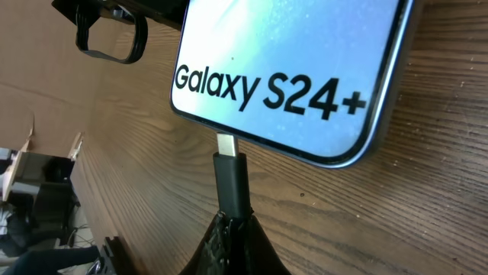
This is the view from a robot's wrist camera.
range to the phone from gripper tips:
0.06 m
